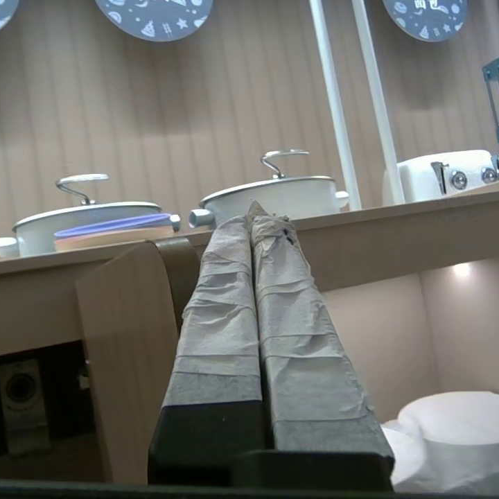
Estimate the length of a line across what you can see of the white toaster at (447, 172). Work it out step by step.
Physical size ≈ 27.6 cm
Edges: (402, 183), (498, 162)
Size in the image = sqrt((498 - 402)^2 + (183 - 162)^2) = 98 px
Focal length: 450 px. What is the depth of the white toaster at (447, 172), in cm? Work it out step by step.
Distance = focal length * physical size / size in the image = 450 * 27.6 / 98 = 126.7 cm
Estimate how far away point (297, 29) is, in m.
1.481
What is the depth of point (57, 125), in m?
1.239
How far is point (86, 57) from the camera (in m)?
1.280
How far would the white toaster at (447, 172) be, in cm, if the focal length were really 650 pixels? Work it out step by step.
Distance = focal length * physical size / size in the image = 650 * 27.6 / 98 = 183.1 cm
